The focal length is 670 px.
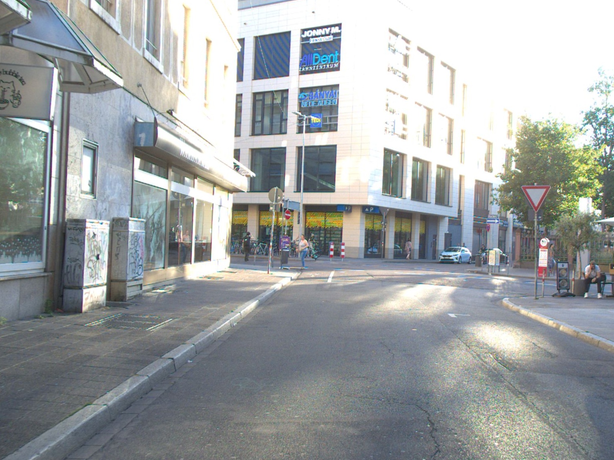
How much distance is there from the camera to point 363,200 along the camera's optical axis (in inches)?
1932

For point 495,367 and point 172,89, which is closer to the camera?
point 495,367

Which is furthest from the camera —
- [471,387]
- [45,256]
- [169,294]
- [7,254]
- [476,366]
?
[169,294]

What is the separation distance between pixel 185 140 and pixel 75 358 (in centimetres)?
1021

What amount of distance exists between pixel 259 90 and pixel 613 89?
110 feet

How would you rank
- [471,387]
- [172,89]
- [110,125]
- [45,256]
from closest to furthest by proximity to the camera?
[471,387] → [45,256] → [110,125] → [172,89]

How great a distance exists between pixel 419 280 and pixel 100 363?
18.9 meters

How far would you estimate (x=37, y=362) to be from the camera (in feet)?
23.6

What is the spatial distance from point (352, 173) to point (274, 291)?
31.5m

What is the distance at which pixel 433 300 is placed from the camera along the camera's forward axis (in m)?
17.1

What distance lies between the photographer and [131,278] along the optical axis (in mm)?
13872

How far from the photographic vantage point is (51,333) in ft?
29.5

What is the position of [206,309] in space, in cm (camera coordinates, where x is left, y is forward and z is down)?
(188, 1276, 143)

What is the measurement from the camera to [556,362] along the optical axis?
8.52m

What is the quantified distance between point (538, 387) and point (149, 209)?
11.2 metres

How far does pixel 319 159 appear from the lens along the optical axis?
78225 millimetres

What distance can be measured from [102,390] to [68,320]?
4.50 meters

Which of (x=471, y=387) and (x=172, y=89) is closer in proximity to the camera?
(x=471, y=387)

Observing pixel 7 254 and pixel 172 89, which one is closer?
pixel 7 254

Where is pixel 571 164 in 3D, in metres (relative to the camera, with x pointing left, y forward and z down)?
(-17.24, 43.14, -4.07)

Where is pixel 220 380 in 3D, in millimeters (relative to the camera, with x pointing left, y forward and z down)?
(921, 7227, 1530)

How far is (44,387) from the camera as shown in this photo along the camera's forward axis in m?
6.14

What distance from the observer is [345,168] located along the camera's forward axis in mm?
50001
